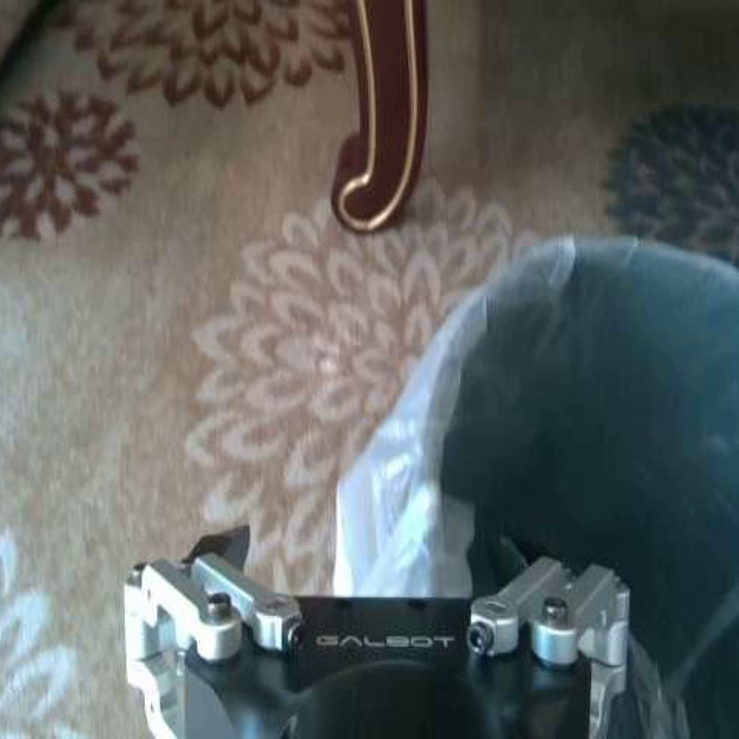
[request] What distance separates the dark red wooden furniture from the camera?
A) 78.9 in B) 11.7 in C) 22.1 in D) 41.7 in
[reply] C
